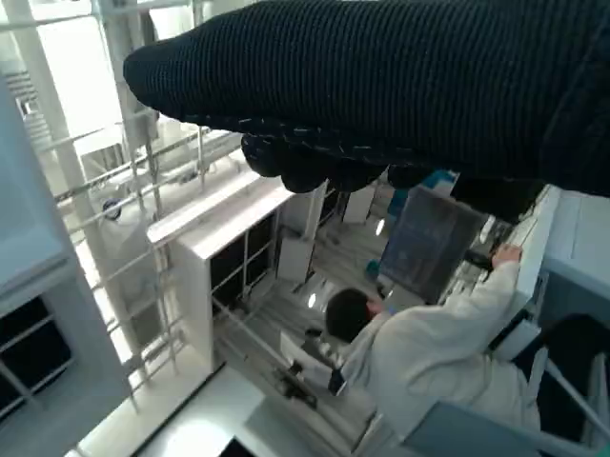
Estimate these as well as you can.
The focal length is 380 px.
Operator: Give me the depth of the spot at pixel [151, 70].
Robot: 0.081 metres
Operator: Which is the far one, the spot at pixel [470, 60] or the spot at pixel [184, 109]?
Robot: the spot at pixel [184, 109]
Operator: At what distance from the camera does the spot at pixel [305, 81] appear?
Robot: 0.066 metres
